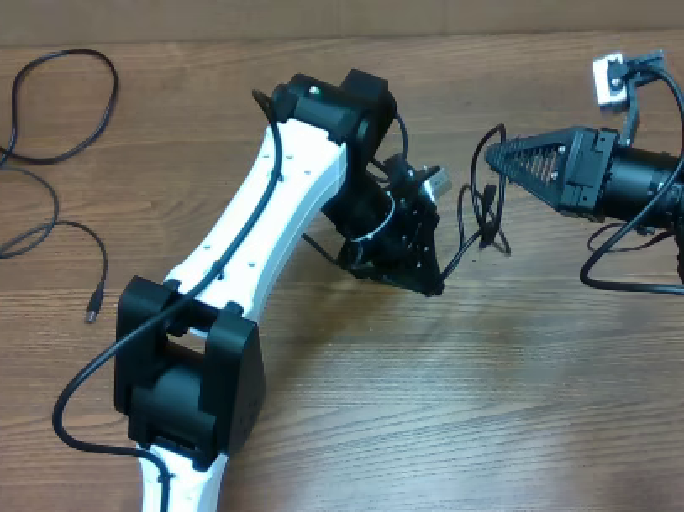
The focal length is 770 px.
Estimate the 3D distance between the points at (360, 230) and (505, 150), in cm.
15.1
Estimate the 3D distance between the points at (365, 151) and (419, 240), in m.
0.108
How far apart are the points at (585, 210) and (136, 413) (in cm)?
36.4
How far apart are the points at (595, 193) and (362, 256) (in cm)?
24.3
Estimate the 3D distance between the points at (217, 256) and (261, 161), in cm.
9.1
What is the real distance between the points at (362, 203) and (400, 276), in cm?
8.5
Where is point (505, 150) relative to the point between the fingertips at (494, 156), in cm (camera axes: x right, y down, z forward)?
0.7, -0.4, -0.9
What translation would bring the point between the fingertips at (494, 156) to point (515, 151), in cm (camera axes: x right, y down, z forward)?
1.5, -0.2, -1.4
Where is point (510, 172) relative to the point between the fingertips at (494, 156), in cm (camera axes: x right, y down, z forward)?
1.1, 1.5, -1.1
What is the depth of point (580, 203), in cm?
58.6
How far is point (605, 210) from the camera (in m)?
0.614
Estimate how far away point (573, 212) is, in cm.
59.3
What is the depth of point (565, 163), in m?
0.624
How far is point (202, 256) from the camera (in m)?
0.527
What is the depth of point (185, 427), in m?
0.537
